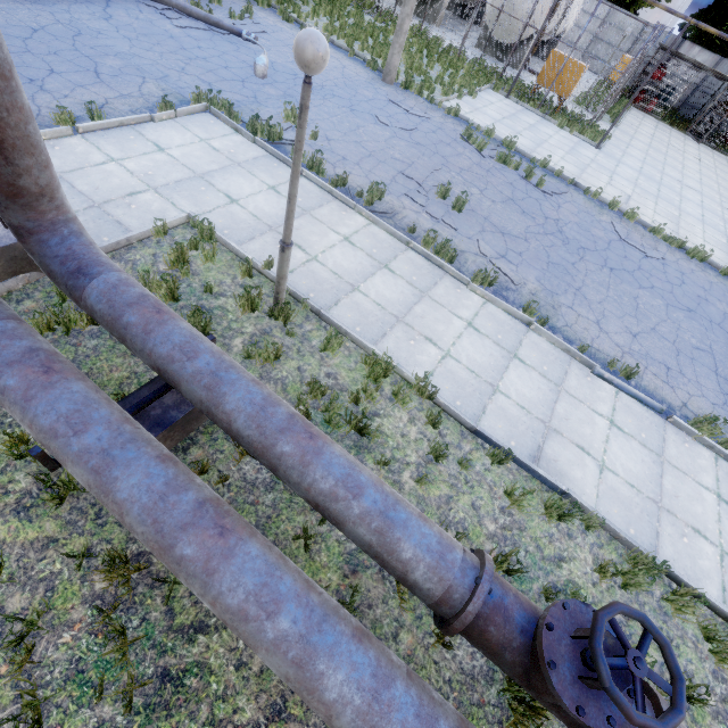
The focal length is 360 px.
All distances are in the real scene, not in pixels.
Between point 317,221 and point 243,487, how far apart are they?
18.0 ft

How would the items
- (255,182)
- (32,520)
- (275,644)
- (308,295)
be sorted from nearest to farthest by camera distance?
(275,644) → (32,520) → (308,295) → (255,182)

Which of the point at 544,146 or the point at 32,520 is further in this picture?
the point at 544,146

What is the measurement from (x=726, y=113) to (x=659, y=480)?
98.8 feet

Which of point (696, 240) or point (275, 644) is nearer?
point (275, 644)

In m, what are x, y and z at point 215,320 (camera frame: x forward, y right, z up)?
(5.34, -2.18, 0.64)

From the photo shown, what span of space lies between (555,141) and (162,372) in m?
18.4

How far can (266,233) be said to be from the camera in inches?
267

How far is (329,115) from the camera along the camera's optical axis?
10.6 m

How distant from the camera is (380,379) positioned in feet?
17.4

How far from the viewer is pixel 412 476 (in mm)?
4773

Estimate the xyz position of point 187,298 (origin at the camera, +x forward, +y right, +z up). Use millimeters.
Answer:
(5422, -2635, 974)

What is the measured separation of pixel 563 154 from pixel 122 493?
60.0 ft

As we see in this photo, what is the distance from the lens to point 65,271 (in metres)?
3.67

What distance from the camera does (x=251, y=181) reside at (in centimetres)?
763

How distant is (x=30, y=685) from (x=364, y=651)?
8.82 ft

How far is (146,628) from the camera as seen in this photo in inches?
127

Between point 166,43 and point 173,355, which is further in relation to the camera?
point 166,43

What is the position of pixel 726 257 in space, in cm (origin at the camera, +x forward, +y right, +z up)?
(1302, 1295, 380)

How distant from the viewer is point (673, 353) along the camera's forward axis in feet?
27.3

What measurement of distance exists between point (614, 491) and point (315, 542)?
4.62 metres

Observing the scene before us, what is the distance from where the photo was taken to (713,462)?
6.55m

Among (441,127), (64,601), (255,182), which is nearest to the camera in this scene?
(64,601)
